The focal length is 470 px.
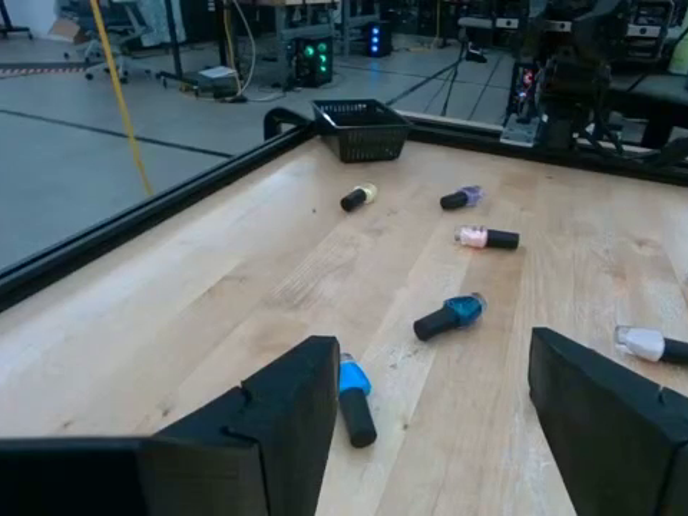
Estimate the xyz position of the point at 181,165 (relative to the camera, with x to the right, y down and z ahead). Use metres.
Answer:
(-0.972, -0.558, 2.908)

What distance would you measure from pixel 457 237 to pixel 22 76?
5517 millimetres

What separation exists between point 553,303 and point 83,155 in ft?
10.541

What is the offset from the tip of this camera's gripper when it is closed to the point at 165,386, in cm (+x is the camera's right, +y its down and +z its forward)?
(-13.1, 5.9, 19.0)

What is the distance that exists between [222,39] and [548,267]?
4820mm

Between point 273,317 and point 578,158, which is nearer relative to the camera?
point 273,317

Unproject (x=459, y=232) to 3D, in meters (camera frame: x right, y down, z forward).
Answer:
(0.116, -0.025, 0.455)

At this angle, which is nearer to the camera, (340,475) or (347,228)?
(340,475)

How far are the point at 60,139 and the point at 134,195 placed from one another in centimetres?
113.6

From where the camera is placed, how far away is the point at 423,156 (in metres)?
0.679

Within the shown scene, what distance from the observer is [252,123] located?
3.655 metres

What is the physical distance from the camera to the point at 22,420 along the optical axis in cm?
27.7

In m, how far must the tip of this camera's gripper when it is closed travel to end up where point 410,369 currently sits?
0.211

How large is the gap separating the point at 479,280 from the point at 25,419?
331 mm

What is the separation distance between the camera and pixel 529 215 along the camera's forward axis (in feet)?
1.695

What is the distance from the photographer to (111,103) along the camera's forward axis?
13.175ft

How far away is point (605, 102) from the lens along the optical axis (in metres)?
0.646

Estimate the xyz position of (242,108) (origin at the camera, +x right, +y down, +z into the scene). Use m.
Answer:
(-0.847, -1.274, 4.054)

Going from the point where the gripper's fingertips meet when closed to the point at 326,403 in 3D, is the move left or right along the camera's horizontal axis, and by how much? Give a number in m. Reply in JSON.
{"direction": "left", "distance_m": 0.024}

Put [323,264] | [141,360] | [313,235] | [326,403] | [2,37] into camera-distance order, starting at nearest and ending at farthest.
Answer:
[326,403] → [141,360] → [323,264] → [313,235] → [2,37]

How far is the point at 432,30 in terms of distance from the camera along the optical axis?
6.050m

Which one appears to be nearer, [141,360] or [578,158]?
[141,360]

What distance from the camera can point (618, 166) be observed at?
63.2 cm

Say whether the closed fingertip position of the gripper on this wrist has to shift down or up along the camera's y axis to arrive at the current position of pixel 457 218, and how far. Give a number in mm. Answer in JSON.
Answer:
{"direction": "up", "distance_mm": 64}

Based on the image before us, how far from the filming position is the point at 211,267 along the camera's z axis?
415mm

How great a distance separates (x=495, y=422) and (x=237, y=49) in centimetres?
510.2

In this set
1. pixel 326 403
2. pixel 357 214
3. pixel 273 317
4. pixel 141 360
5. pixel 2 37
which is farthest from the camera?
pixel 2 37
